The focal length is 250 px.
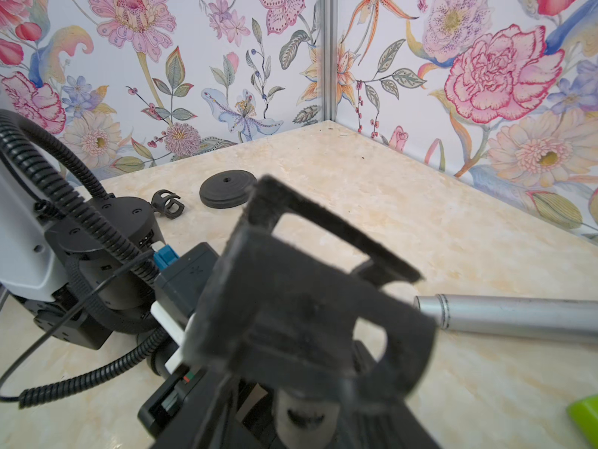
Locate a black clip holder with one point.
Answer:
[312, 307]

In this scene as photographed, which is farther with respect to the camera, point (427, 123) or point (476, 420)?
point (427, 123)

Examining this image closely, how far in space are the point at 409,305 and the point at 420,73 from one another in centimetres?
58.5

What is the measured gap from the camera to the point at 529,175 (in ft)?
1.319

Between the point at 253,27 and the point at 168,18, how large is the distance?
0.628 ft

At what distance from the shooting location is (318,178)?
511mm

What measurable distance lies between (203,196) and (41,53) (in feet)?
1.380

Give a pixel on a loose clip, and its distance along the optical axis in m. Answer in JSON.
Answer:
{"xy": [168, 202], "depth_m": 0.459}

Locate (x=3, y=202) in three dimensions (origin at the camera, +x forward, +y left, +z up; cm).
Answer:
(15.2, 18.5, 1.3)

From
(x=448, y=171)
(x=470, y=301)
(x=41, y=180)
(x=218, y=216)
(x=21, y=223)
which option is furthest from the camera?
(x=448, y=171)

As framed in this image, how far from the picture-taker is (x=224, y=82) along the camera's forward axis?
0.636m

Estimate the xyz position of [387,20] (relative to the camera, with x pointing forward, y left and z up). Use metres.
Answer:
(0.528, -0.190, 0.406)

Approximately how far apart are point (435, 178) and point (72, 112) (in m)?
0.774

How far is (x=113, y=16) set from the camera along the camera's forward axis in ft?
1.600

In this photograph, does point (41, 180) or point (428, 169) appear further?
point (428, 169)

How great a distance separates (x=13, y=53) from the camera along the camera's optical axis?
452 millimetres

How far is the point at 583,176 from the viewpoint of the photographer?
0.350m

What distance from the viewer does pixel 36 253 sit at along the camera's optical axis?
168mm

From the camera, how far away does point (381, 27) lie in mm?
547
